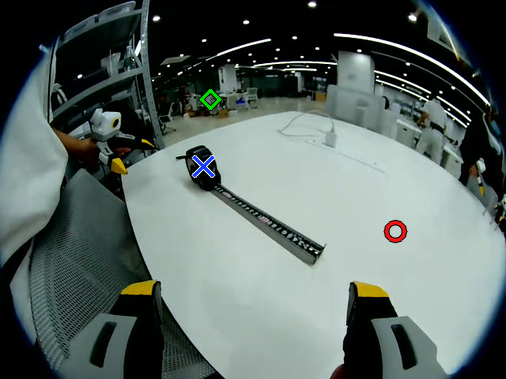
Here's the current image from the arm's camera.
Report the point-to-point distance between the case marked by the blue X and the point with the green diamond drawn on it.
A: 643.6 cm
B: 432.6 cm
B
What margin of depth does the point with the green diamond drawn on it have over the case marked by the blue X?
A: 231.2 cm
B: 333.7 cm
B
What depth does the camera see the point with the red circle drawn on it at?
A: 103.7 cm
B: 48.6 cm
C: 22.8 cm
C
